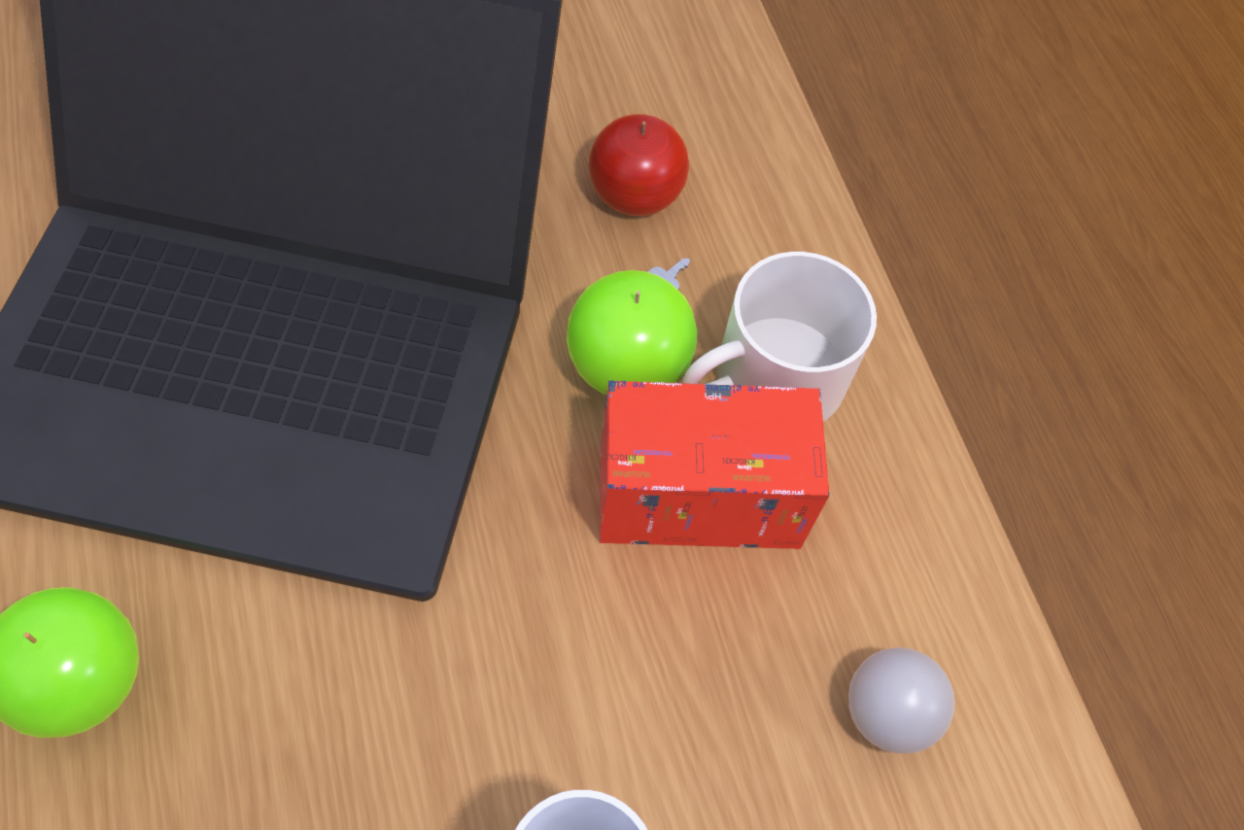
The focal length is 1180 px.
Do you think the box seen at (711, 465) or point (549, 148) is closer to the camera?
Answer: The box seen at (711, 465)
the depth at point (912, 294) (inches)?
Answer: ~76.2 inches
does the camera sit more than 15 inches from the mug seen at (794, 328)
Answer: Yes
